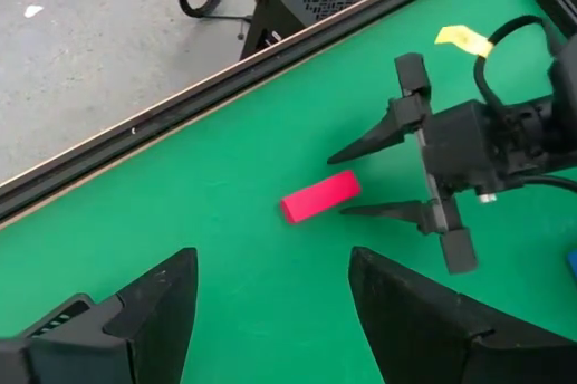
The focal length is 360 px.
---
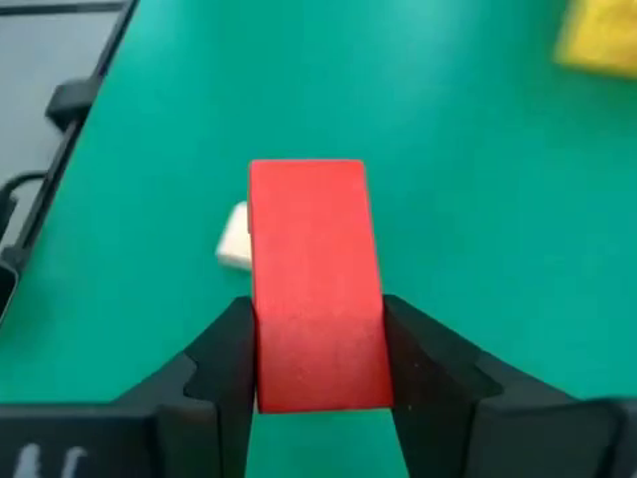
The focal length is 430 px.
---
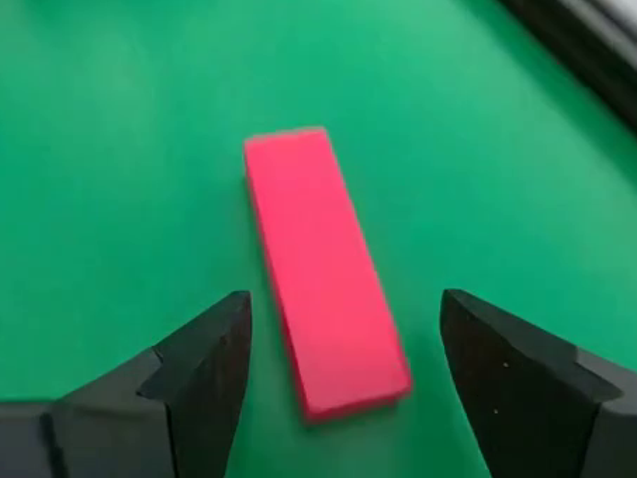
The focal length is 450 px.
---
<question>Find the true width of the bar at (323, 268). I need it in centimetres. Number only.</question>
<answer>2.6</answer>
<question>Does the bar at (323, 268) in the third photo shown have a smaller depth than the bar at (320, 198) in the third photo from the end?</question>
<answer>Yes.</answer>
